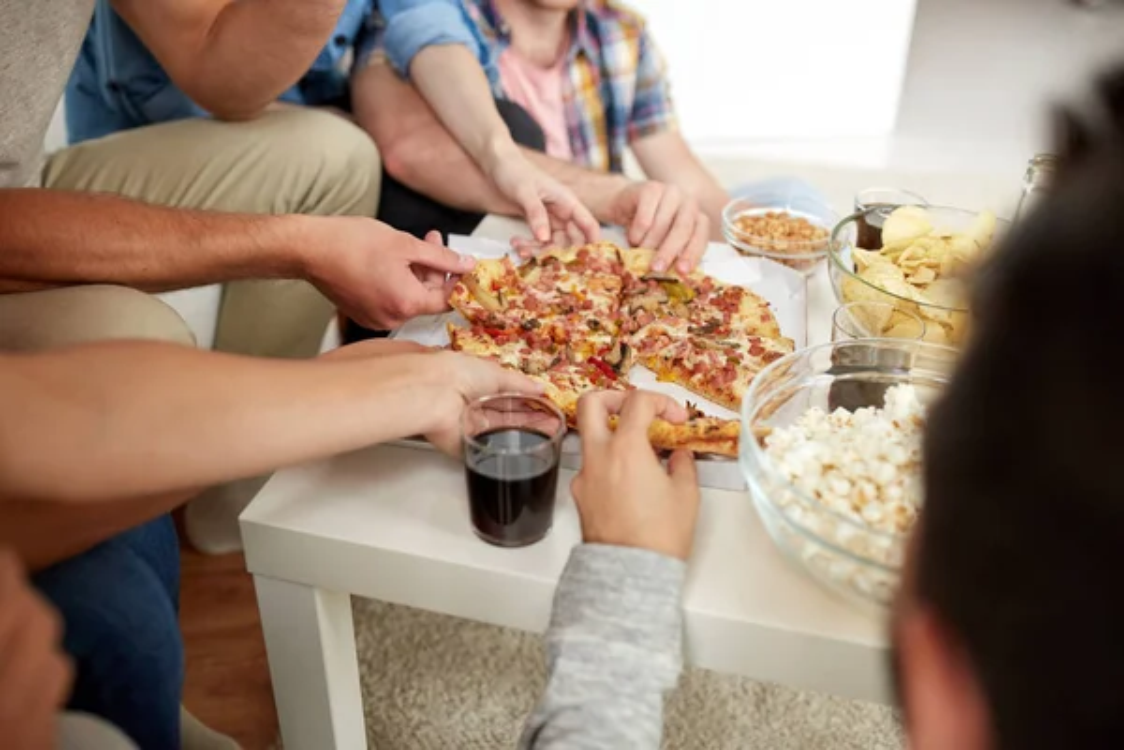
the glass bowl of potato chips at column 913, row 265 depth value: 1.51 metres
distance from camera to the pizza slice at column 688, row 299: 1.59 metres
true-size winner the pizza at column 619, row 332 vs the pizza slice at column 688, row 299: the pizza
